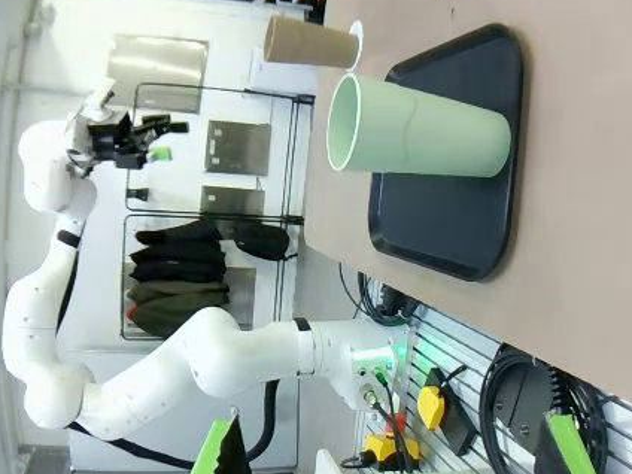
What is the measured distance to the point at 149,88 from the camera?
4.159m

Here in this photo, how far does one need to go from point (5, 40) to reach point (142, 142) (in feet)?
11.704

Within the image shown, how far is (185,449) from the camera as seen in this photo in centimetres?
435.9

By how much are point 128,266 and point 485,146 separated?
411.9cm

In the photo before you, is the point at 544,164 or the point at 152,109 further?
the point at 152,109

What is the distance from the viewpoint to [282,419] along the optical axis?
4421 mm

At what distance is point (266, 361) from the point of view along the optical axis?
948 millimetres

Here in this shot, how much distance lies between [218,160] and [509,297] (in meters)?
4.064

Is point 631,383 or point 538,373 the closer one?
point 631,383

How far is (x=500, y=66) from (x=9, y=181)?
14.288ft

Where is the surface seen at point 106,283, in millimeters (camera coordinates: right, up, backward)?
(-1711, -356, -4177)

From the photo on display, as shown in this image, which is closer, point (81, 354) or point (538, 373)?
point (538, 373)

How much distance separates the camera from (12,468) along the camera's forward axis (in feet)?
12.267

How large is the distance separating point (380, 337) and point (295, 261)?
362.2 cm

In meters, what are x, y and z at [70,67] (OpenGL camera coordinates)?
(-2.030, 1.400, -4.002)

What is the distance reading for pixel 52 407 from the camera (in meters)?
0.889

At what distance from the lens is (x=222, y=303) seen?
13.790ft

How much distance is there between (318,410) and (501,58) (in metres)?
3.843

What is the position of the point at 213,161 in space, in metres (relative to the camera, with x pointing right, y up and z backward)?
(-0.837, 0.616, -4.347)

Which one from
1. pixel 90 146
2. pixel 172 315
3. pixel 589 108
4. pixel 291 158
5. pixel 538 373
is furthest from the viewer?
pixel 291 158

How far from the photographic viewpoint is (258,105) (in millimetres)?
4418

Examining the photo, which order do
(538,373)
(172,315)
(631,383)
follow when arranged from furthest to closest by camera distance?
(172,315), (538,373), (631,383)

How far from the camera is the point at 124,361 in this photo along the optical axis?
13.796 ft
